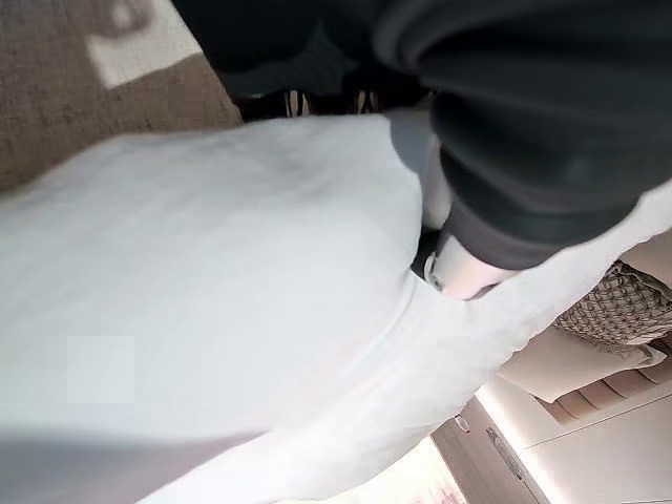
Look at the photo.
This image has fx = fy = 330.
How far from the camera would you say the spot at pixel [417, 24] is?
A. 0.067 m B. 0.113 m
B
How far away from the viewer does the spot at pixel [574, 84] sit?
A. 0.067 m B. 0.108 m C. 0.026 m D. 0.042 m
B
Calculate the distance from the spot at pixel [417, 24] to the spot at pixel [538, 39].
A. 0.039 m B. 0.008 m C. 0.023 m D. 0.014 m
A
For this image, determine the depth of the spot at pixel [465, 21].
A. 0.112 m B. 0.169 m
A
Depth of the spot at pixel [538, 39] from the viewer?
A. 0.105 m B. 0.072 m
A
